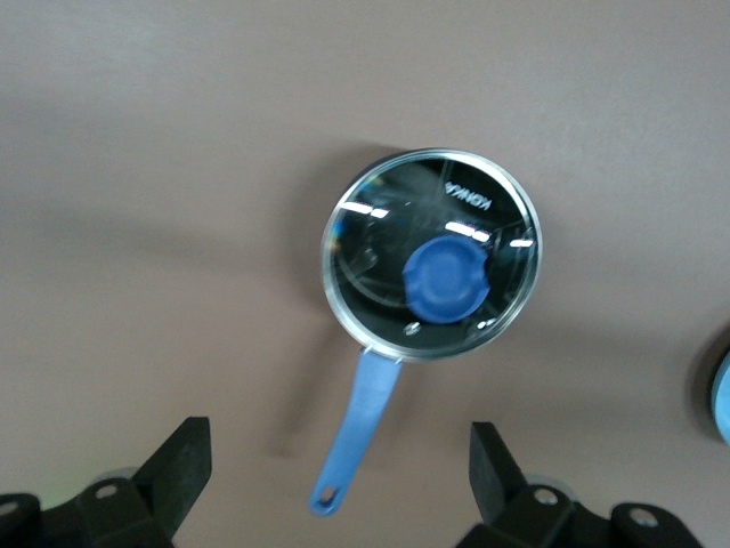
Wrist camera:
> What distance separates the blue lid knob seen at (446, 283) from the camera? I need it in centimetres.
The blue lid knob seen at (446, 283) sits about 30.2 cm away.
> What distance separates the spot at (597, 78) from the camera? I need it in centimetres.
The spot at (597, 78) sits about 39.2 cm away.
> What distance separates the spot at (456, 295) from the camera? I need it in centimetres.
The spot at (456, 295) sits about 30.3 cm away.
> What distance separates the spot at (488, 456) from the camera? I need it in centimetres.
The spot at (488, 456) sits about 12.7 cm away.
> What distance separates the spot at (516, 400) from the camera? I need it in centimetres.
The spot at (516, 400) sits about 49.4 cm away.
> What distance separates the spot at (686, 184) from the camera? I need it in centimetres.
The spot at (686, 184) sits about 42.9 cm away.
